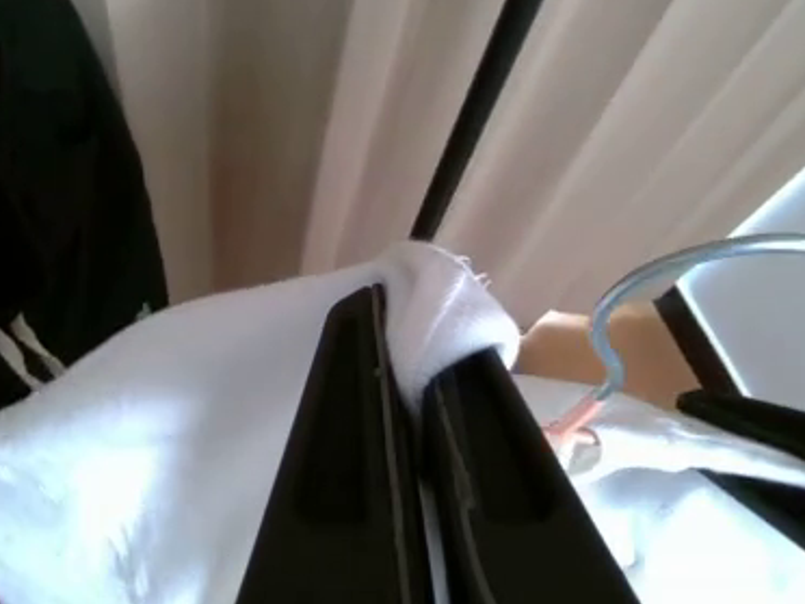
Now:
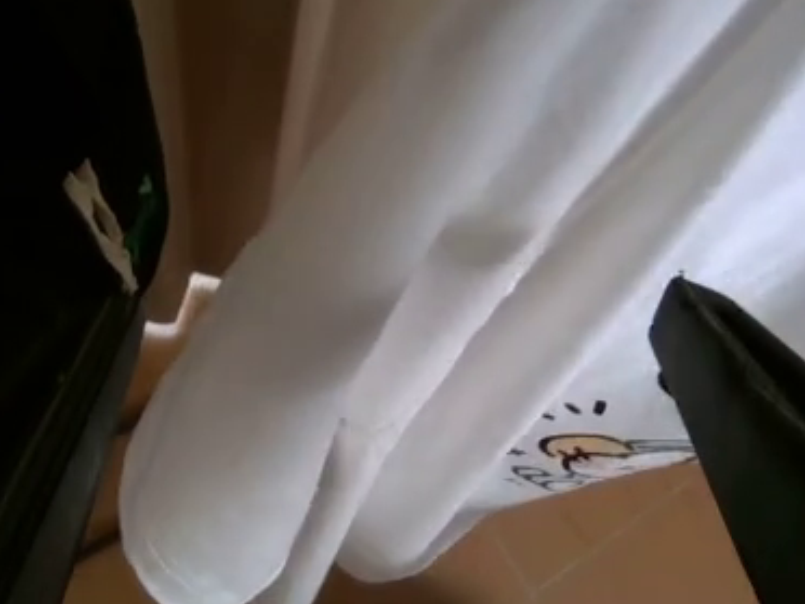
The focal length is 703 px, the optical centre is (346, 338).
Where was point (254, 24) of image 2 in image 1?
[283, 185]
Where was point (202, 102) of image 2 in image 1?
[231, 242]
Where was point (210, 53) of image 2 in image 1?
[241, 202]
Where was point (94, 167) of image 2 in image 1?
[31, 322]
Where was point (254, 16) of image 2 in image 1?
[283, 177]
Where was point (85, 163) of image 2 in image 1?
[18, 317]
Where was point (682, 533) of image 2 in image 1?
out of view
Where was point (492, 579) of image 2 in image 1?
out of view
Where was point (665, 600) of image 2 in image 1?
out of view
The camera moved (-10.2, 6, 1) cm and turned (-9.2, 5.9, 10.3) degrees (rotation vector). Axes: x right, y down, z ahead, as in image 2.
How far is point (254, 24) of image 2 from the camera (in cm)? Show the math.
Same point in image 1: (283, 185)
Lens distortion: small
With the camera's turn undone = (283, 185) rotated by (9.2, -5.9, -10.3) degrees = (165, 80)
Disparity in x = 165 − 254 = -89 px
Pixels from centre = 165 − 346 = -181 px
Depth = (focal length × move right − pixels from centre × move ahead) / disparity = (703 × (-10.2) − (-181) × 1) / (-89) = (-7170.6 − (-181)) / (-89) = -6989.6 / (-89) = 78.5 cm
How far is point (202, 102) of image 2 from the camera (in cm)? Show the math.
Same point in image 1: (231, 242)
Lens distortion: small
With the camera's turn undone = (231, 242) rotated by (9.2, -5.9, -10.3) degrees = (123, 151)
Disparity in x = 123 − 202 = -79 px
Pixels from centre = 123 − 346 = -223 px
Depth = (focal length × move right − pixels from centre × move ahead) / disparity = (703 × (-10.2) − (-223) × 1) / (-79) = (-7170.6 − (-223)) / (-79) = -6947.6 / (-79) = 87.9 cm
